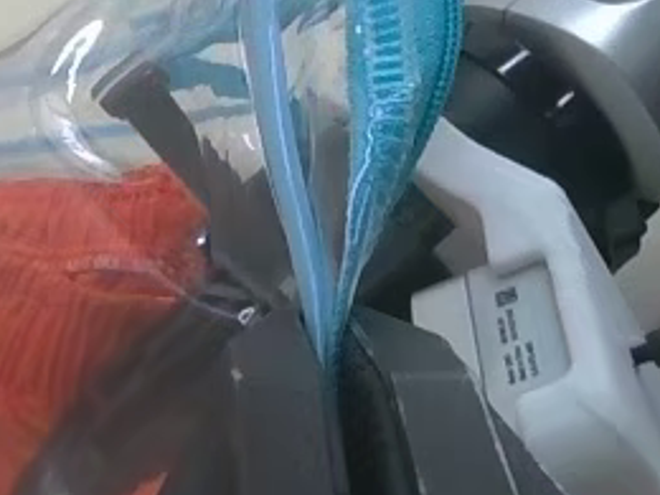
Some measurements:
Q1. distance from camera to the point at (628, 143)?
A1. 19.1 centimetres

Q2. Has the point at (640, 62) got more than 30 centimetres of space between it and the camera?
A2. no

Q3. The point at (544, 224) vs the point at (415, 138): is the first one nearer the camera?
A3. no

Q4. What distance is the point at (607, 217) from the camera at?
A4. 19.7 centimetres

